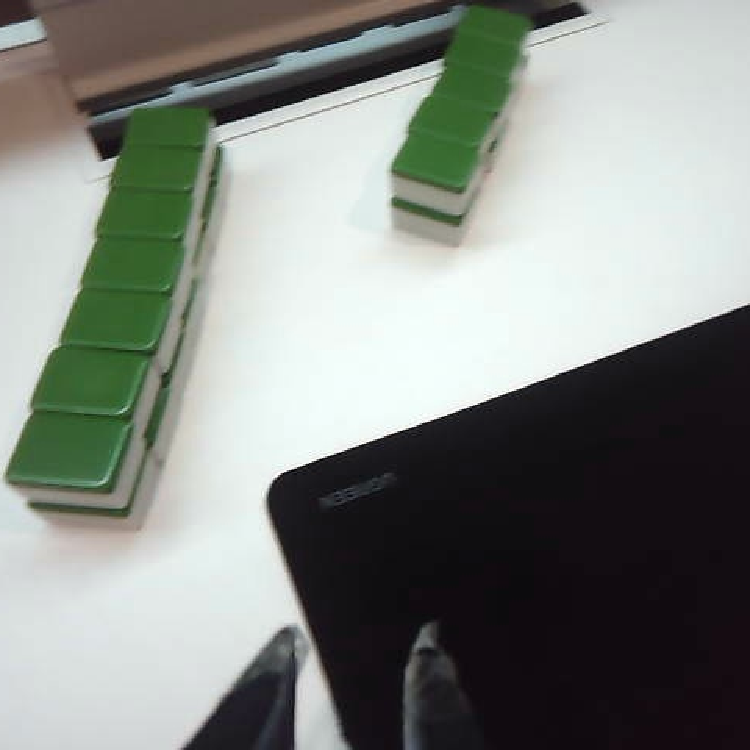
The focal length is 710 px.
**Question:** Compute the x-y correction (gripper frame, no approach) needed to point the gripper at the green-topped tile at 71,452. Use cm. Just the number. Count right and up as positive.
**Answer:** -13.4, -8.7

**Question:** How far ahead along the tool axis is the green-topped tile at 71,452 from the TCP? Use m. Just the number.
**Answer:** 0.171

